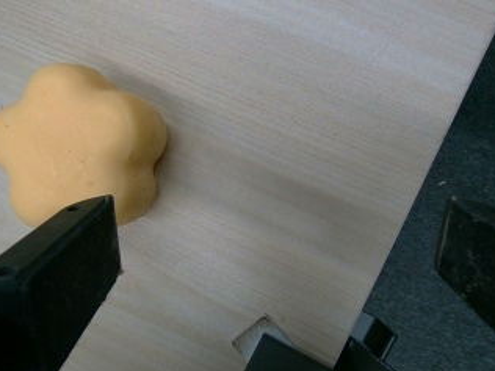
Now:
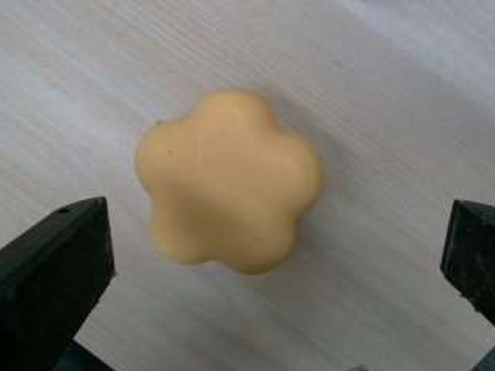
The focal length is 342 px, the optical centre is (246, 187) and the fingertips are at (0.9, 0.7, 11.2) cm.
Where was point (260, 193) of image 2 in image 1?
[85, 142]
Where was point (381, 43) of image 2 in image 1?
[201, 6]
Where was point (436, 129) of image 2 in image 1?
[268, 67]
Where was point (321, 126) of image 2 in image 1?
[168, 89]
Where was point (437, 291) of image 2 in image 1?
[314, 220]
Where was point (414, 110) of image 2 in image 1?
[244, 55]
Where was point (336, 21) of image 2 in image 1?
out of view
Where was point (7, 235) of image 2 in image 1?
out of view
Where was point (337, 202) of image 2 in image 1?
[198, 155]
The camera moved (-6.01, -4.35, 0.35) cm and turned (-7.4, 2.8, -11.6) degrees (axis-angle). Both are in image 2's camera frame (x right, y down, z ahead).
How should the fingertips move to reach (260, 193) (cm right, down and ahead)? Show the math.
Match in image 1: (85, 142)
Lens distortion: small
Without the rotation = (85, 142) rotated by (7.4, -2.8, 11.6) degrees = (76, 59)
Shift in x = 76 − 260 = -184 px
Pixels from centre = 76 − 246 = -170 px
Depth = (focal length × move right − pixels from centre × move ahead) ÷ shift = (342 × (-6.01) − (-170) × 0.35) ÷ (-184) = (-2055.42 − (-59.5)) ÷ (-184) = -1995.92 ÷ (-184) = 10.8 cm
Right of the camera = (x − centre x) × depth ÷ focal length = (260 − 246) × 10.8 ÷ 342 = 0.4 cm
Down from the camera = (y − centre y) × depth ÷ focal length = (193 − 187) × 10.8 ÷ 342 = 0.2 cm
Offset = (right, down, depth) − fingertips = (0.4, 0.2, 10.8) − (0.9, 0.7, 11.2) = (-0.5, -0.5, -0.4) cm
Between the fingers? yes
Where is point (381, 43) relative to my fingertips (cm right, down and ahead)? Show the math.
Match in image 1: (201, 6)
Lens distortion: small
Without the rotation = (201, 6) rotated by (7.4, -2.8, 11.6) degrees = (225, -64)
Shift in x = 225 − 381 = -156 px
Pixels from centre = 225 − 246 = -21 px
Depth = (focal length × move right − pixels from centre × move ahead) ÷ shift = (342 × (-6.01) − (-21) × 0.35) ÷ (-156) = (-2055.42 − (-7.35)) ÷ (-156) = -2048.07 ÷ (-156) = 13.1 cm
Right of the camera = (x − centre x) × depth ÷ focal length = (381 − 246) × 13.1 ÷ 342 = 5.2 cm
Down from the camera = (y − centre y) × depth ÷ focal length = (43 − 187) × 13.1 ÷ 342 = -5.5 cm
Offset = (right, down, depth) − fingertips = (5.2, -5.5, 13.1) − (0.9, 0.7, 11.2) = (4.3, -6.2, 1.9) cm
Between the fingers? no
